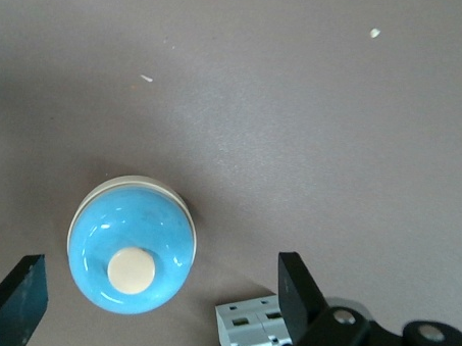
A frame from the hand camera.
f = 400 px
1. If the blue bell seen at (132,243)'s image x-coordinate (increasing rightward) were mistakenly reported using the white block seen at (252,325)'s, would the value be too large or too small?
too large
2. If columns are counted from the image's left edge, is the white block seen at (252,325)'s column number minus the blue bell seen at (132,243)'s positive or negative?
positive
3. Which of the blue bell seen at (132,243) or the white block seen at (252,325) has the larger y coordinate if y increases upward in the image?
the blue bell
